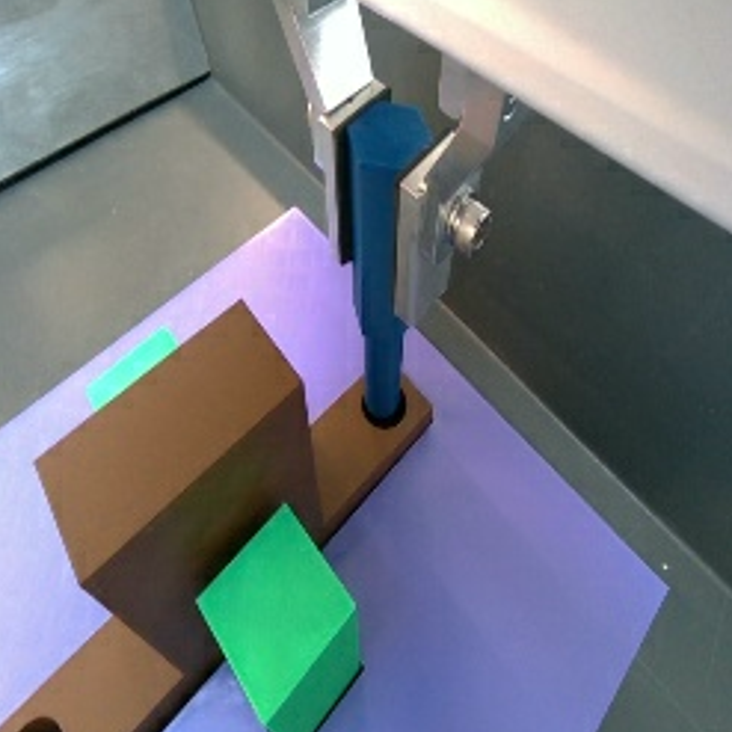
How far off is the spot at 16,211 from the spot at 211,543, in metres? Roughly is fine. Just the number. 0.35
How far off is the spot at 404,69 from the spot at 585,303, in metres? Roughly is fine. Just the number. 0.15
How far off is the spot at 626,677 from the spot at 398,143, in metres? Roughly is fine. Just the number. 0.21
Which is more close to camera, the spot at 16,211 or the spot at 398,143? spot at 398,143
